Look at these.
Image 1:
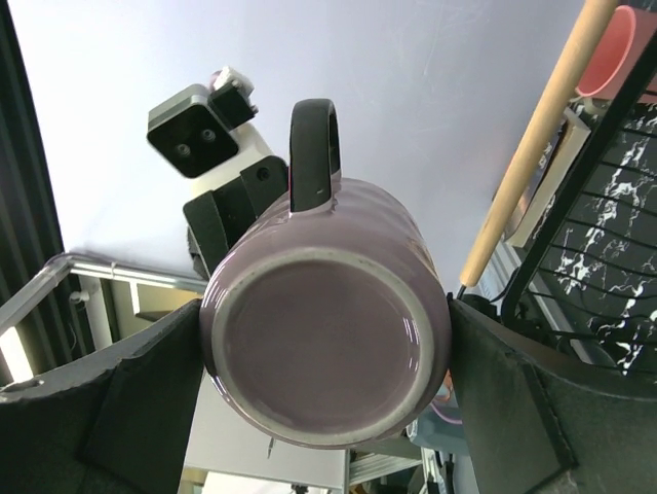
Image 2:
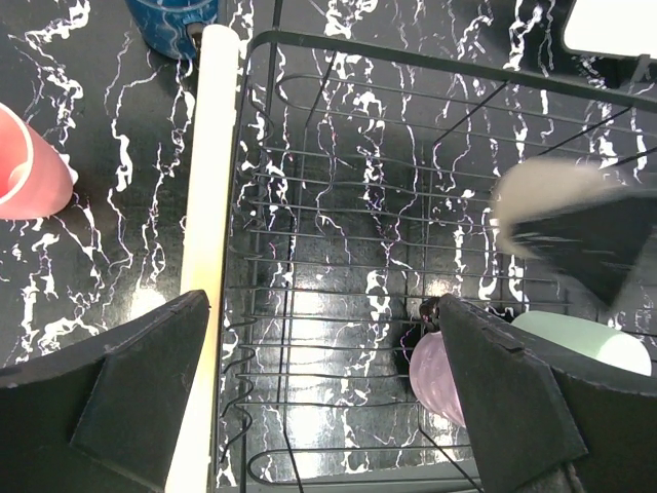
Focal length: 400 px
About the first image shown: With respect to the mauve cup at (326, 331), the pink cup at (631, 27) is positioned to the right in the frame.
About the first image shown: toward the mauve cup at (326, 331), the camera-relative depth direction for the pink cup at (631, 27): closer
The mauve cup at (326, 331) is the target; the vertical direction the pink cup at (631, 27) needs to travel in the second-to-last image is down.
